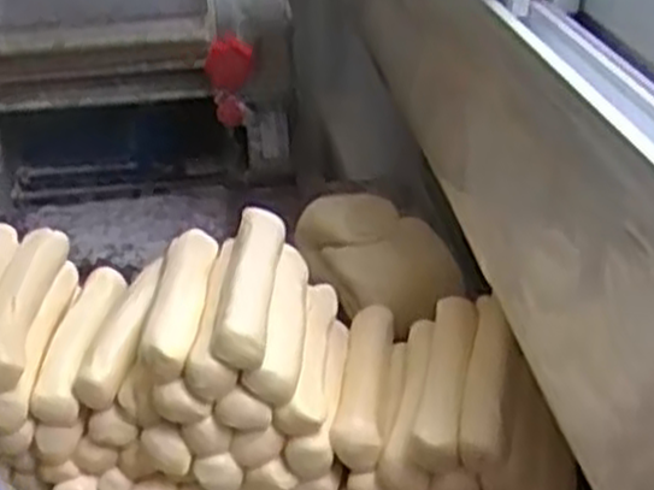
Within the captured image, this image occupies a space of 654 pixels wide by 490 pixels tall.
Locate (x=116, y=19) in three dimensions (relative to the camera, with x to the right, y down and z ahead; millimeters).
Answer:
(-218, -234, 972)

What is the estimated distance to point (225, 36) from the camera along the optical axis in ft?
2.766

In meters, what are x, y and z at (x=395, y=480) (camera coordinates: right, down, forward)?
(0.038, 0.132, 0.557)

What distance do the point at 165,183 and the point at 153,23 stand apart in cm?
16.5

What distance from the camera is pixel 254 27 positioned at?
2.844ft

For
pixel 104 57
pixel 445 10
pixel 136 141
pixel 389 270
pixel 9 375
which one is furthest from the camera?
pixel 136 141

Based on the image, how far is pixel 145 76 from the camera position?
2.776ft

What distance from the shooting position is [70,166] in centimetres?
100.4

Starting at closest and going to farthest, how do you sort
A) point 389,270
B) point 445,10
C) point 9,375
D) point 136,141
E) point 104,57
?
point 9,375
point 445,10
point 389,270
point 104,57
point 136,141

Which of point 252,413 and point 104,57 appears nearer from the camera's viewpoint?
point 252,413

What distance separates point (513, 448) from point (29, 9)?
2.417 feet

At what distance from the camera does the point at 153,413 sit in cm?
56.1

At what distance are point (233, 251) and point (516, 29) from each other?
0.724 ft

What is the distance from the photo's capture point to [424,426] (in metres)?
0.538

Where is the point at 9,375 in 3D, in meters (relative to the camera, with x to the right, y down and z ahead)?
(-0.180, 0.074, 0.538)

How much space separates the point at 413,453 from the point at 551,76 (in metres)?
0.216

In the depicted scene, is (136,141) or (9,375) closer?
(9,375)

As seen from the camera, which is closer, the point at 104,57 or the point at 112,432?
the point at 112,432

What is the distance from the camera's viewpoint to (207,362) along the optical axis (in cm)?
53.9

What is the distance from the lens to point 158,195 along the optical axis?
0.970 meters

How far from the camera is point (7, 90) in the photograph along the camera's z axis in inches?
34.07

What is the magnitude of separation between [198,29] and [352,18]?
0.659 feet

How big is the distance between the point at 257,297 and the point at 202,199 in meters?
0.408
